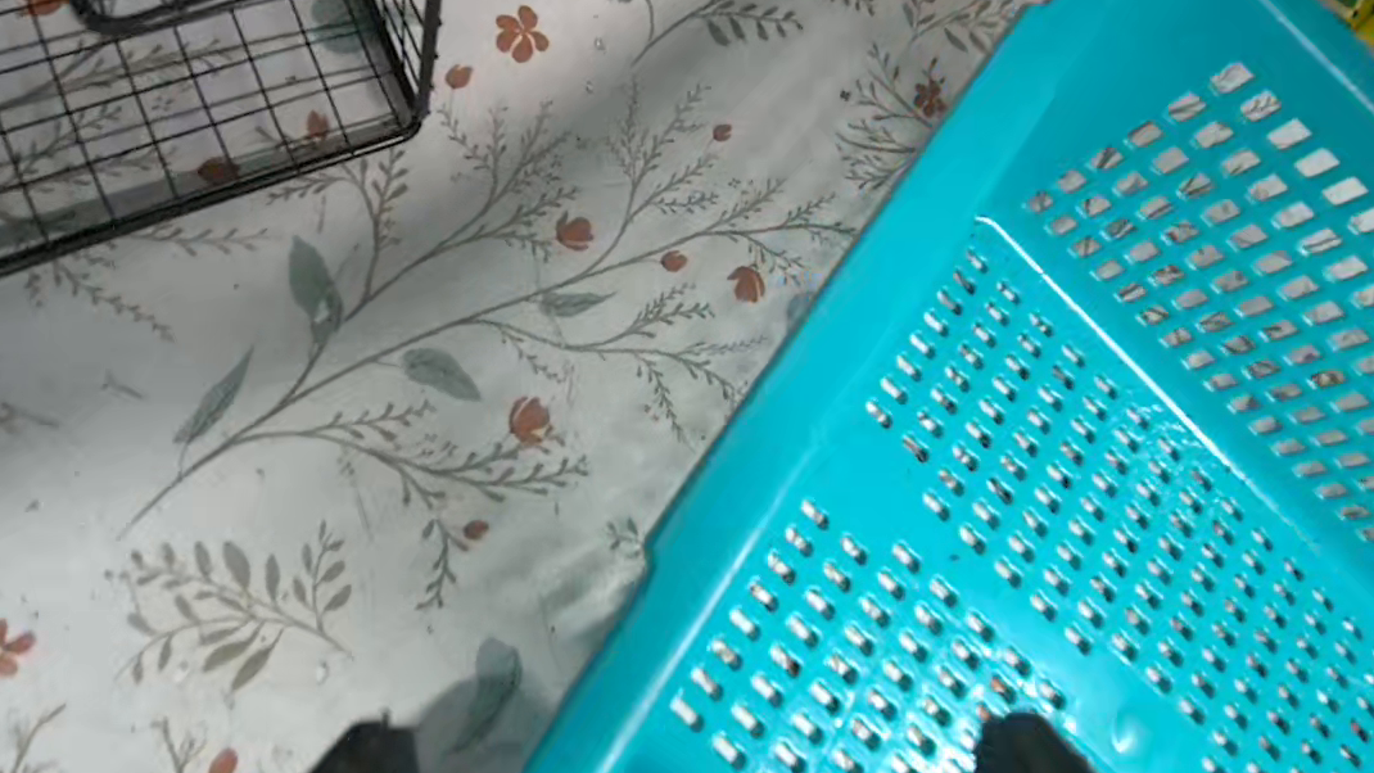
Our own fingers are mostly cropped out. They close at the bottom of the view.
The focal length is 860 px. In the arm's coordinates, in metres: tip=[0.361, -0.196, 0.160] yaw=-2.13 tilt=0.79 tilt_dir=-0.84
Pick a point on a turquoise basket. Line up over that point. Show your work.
Turquoise basket: pixel (1212, 455)
Spot straight below the gripper: (624, 705)
Offset right in the image ~ 0.227 m
Offset up in the image ~ 0.046 m
Image right, in the arm's axes = (cos(yaw), sin(yaw)) = (cos(-2.13), sin(-2.13)) = (-0.531, -0.848)
Image up, in the arm's axes = (-sin(yaw), cos(yaw)) = (0.848, -0.531)
Move = offset right * image right + offset up * image up = 0.227 * (-0.531, -0.848) + 0.046 * (0.848, -0.531) = (-0.082, -0.217) m
New position = tip + move = (0.361, -0.196) + (-0.082, -0.217) = (0.279, -0.413) m
Length of the move = sqrt((-0.082)**2 + (-0.217)**2) = 0.232 m
Lined up to begin with (within 0.02 m)? 0.232 >= 0.02, so no
